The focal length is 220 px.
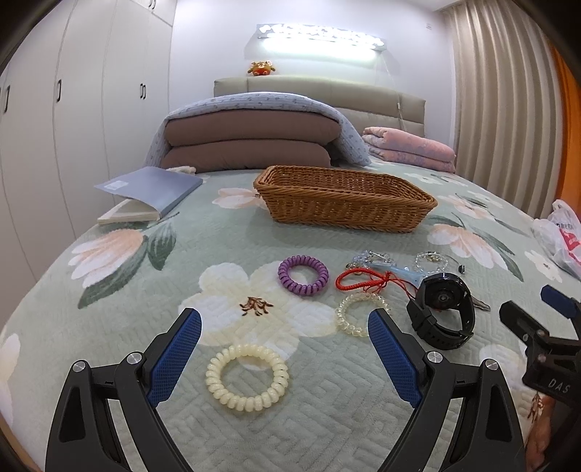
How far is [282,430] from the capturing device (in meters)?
0.10

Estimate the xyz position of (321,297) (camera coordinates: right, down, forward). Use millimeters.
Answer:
(34, 46, 210)

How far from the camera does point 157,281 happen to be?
0.22m

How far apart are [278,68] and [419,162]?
142.6 cm

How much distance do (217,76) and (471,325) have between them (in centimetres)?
226.5

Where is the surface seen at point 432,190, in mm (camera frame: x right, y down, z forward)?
(518, -209, 654)

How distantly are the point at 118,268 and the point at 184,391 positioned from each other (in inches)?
7.95

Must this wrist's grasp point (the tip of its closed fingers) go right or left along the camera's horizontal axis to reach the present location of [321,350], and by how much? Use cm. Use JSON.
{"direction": "right", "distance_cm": 2.7}

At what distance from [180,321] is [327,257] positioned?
20.0cm

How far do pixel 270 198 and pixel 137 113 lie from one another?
5.506 ft

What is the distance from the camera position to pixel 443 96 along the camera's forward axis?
1.50 meters

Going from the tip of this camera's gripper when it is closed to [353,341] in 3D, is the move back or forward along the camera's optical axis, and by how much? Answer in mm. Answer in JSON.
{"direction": "forward", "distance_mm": 32}

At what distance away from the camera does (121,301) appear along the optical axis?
18.6 centimetres

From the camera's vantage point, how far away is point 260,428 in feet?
0.34

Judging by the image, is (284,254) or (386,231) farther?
(386,231)

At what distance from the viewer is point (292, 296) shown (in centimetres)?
21.0

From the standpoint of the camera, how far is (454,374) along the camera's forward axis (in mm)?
54

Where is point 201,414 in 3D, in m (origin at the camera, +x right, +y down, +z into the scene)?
(-0.055, 0.106, 0.108)

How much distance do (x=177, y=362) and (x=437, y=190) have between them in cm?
88.3

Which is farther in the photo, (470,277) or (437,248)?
(437,248)

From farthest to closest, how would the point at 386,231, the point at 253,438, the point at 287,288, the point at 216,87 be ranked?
the point at 216,87
the point at 386,231
the point at 287,288
the point at 253,438

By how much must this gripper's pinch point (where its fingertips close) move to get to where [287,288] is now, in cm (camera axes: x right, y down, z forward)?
(0.1, 0.4, 8.9)

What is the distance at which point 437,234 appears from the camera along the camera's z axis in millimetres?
333

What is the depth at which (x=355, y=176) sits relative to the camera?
1.444ft

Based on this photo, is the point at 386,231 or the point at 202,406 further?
the point at 386,231

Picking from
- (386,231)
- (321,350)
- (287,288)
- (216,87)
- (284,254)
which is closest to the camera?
(321,350)

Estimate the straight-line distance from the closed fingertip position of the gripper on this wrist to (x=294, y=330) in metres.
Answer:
0.05
